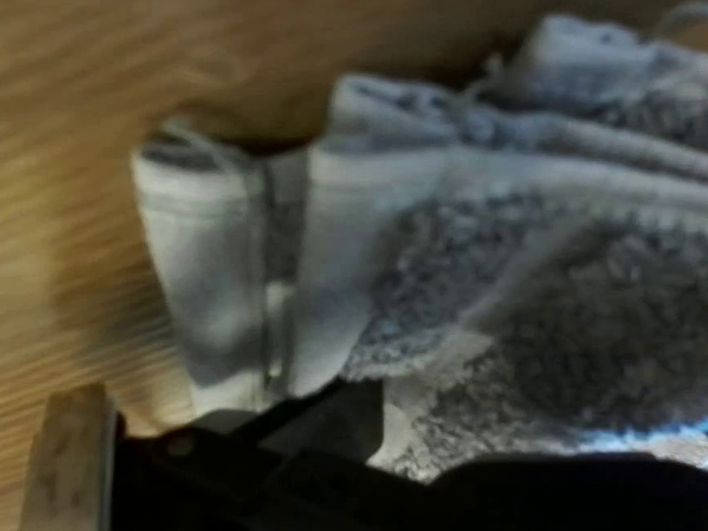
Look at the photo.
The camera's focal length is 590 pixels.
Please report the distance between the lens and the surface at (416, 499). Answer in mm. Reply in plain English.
The depth of the surface at (416, 499) is 78mm.
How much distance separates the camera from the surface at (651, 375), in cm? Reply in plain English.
The surface at (651, 375) sits 11.0cm from the camera.
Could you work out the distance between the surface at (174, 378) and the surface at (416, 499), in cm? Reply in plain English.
A string stretched from the surface at (174, 378) to the surface at (416, 499) would measure 7.9cm.
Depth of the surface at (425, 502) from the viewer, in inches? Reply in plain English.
The depth of the surface at (425, 502) is 3.0in.
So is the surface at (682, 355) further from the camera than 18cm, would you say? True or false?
False.
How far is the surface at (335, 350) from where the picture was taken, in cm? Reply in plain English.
The distance from the camera to the surface at (335, 350) is 11.7cm.
